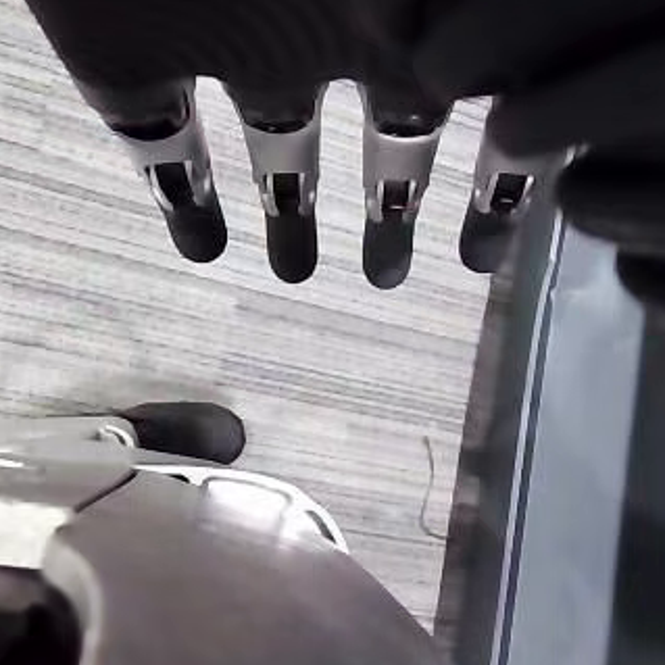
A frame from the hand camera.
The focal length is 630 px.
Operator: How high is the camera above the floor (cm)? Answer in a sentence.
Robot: The camera is 60.6 centimetres above the floor.
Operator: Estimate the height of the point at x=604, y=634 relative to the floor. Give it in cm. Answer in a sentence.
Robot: The point at x=604, y=634 is 14.5 centimetres above the floor.
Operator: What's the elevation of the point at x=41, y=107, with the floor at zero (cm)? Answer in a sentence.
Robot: Relative to the floor, the height of the point at x=41, y=107 is 0.0 centimetres.
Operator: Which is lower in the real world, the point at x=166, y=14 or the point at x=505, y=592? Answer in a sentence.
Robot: The one that's lower is the point at x=505, y=592.
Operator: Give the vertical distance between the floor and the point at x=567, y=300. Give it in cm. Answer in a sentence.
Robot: Measured up from the floor, the point at x=567, y=300 is at 13.8 centimetres.
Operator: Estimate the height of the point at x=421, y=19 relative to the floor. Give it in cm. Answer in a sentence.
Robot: Measured up from the floor, the point at x=421, y=19 is at 54.7 centimetres.
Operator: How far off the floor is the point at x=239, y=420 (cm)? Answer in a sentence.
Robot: Relative to the floor, the height of the point at x=239, y=420 is 0.0 centimetres.
